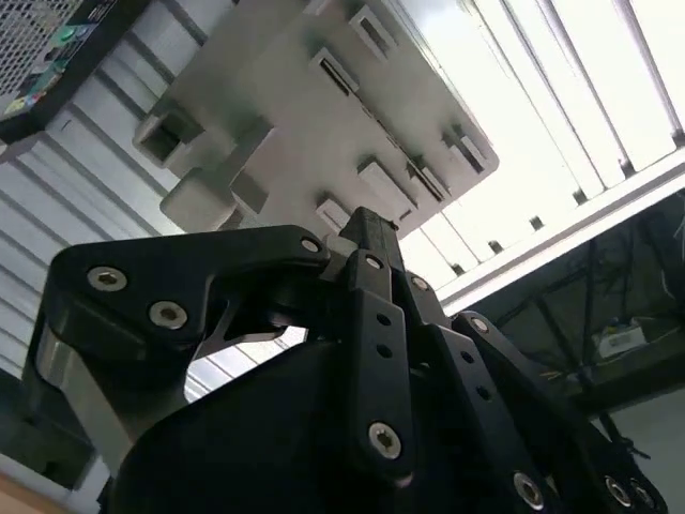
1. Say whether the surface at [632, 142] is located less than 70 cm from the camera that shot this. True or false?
true
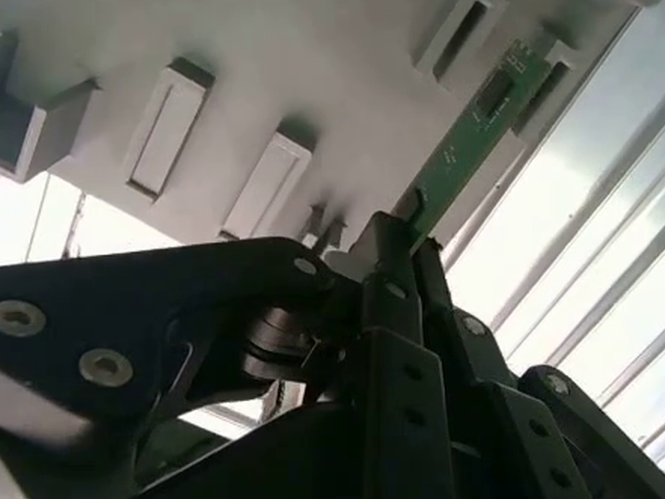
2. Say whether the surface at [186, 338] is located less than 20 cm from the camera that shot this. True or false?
true
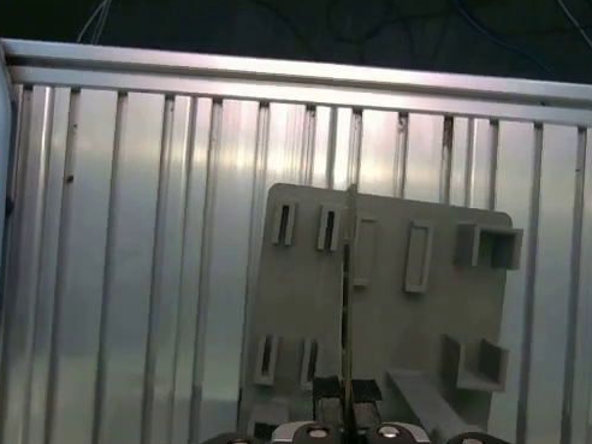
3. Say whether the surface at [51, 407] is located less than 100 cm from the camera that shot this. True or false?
true
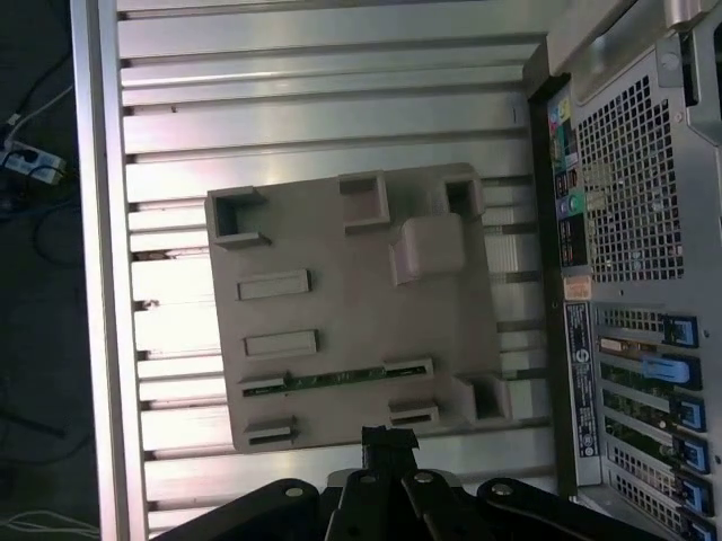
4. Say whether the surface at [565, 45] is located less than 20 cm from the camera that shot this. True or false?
false
